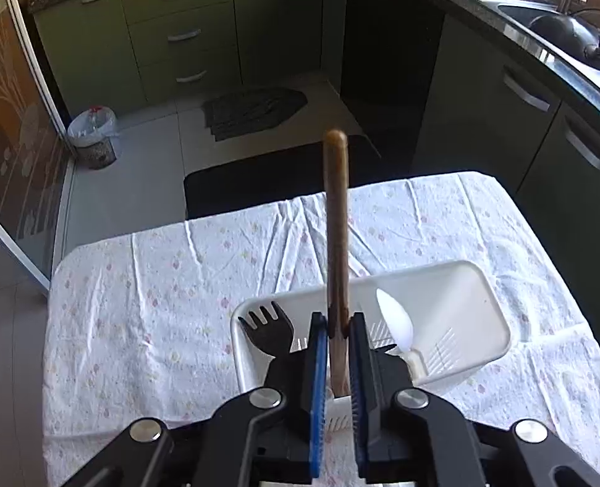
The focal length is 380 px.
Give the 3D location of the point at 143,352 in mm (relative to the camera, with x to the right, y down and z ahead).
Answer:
(-157, 108, 346)

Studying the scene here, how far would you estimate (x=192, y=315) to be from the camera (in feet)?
1.22

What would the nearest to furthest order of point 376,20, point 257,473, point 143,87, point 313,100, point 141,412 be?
point 257,473 < point 141,412 < point 376,20 < point 143,87 < point 313,100

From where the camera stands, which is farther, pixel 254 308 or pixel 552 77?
pixel 552 77

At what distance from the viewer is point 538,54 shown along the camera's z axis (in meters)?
0.56

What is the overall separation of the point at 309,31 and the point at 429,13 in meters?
0.96

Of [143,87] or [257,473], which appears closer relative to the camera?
[257,473]

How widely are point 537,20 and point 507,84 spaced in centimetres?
30.5

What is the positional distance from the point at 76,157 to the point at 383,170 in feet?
4.72

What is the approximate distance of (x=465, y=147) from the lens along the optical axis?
89.1 cm

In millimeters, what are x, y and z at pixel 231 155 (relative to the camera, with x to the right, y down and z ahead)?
(-300, -376, 1602)

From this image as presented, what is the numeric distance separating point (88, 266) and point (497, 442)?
0.45 metres

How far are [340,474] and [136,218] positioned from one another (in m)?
1.35

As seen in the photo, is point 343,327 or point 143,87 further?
point 143,87

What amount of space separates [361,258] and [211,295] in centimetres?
16.4

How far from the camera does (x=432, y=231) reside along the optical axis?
1.391ft

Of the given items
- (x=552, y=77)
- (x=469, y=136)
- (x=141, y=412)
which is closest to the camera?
(x=141, y=412)

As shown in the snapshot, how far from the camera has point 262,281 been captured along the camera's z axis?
0.39 meters

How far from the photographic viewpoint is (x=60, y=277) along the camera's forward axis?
15.83 inches

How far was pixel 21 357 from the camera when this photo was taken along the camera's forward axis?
1.06 m

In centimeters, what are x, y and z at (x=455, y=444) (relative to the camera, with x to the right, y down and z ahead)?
(3.0, 4.0, 6.3)

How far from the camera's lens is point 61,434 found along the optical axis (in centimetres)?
29.1

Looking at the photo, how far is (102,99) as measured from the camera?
5.147 ft
